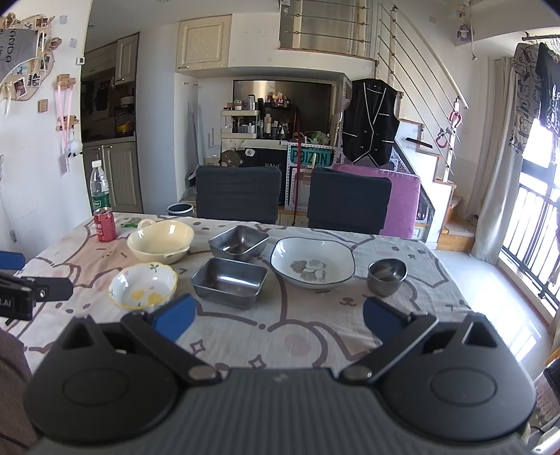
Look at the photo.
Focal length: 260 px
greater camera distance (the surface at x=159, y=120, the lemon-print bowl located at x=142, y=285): the surface at x=159, y=120
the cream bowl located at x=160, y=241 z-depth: 65.5 cm
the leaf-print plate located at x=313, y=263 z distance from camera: 64.2 cm
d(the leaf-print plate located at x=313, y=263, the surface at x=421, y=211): 206.2 cm
